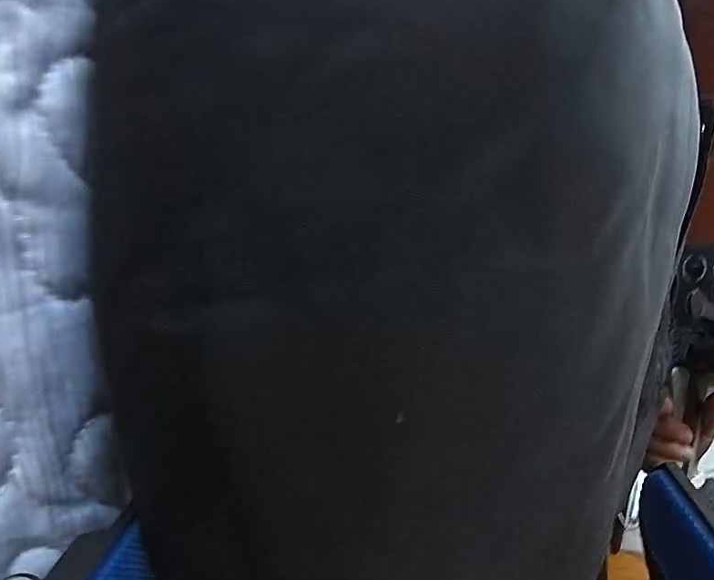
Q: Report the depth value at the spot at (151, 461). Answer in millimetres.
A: 81 mm
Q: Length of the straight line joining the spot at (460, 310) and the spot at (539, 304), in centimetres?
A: 1.3 cm
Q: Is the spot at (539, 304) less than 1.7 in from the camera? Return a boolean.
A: false
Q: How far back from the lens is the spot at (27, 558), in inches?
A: 3.2 in
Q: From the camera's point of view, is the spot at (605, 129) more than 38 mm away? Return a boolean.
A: true
